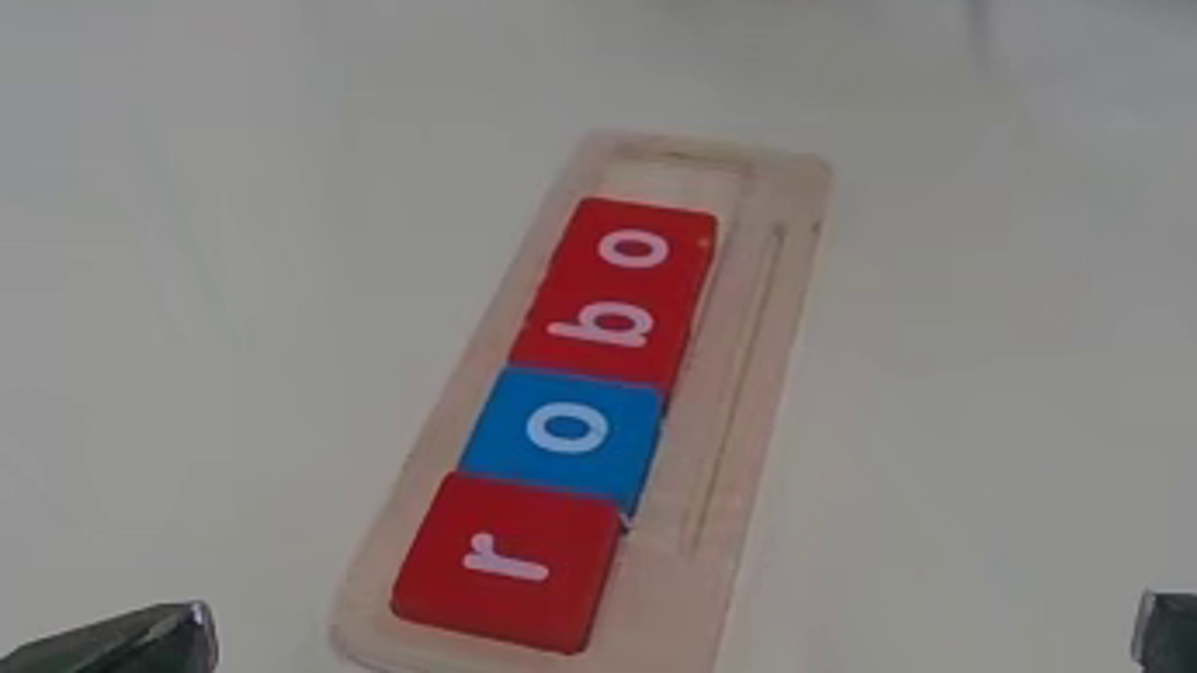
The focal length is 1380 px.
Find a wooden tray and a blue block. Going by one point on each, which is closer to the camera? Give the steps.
Wooden tray: pixel (647, 667), depth ≈ 22.3 cm
Blue block: pixel (553, 428), depth ≈ 26.2 cm
Depths: 22.3 < 26.2
Closer: wooden tray
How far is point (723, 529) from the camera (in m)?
0.247
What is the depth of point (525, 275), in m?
0.305
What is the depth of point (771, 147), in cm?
34.7
